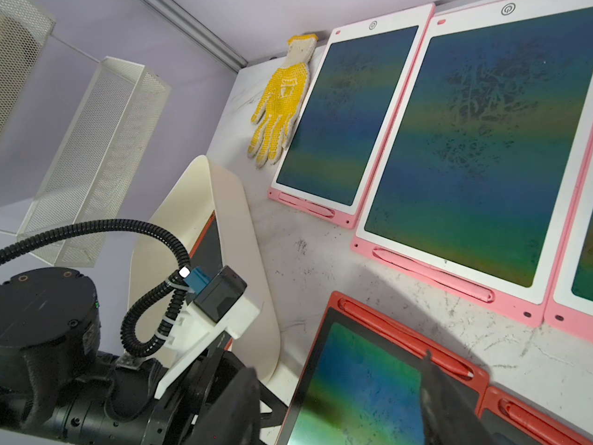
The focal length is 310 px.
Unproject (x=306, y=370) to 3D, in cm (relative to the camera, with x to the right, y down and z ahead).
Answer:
(1.3, 14.8, 34.9)

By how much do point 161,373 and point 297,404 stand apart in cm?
14.8

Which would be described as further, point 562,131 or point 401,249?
point 401,249

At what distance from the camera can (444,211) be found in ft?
0.93

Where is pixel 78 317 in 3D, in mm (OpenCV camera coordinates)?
(-136, 56, 222)

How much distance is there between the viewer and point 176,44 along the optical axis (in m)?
0.72

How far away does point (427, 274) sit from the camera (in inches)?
11.10

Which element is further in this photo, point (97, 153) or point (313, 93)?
point (97, 153)

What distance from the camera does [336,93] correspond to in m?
0.46

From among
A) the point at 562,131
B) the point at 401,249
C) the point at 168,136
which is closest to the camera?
the point at 562,131

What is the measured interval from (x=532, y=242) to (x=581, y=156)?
73 mm

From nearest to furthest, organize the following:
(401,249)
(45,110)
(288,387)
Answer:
(401,249) < (288,387) < (45,110)

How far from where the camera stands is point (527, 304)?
0.22m

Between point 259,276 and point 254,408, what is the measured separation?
1.125 ft

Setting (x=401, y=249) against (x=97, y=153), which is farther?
(x=97, y=153)

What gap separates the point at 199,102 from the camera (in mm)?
763

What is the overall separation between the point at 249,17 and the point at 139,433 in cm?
63.7

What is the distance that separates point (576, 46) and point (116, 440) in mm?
460

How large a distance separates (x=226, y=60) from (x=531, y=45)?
671mm

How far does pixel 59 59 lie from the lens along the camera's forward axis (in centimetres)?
59.8

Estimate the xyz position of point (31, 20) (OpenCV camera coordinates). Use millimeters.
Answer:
(-375, -271, 487)

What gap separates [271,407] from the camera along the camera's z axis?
335 mm

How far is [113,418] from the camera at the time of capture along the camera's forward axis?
0.24m
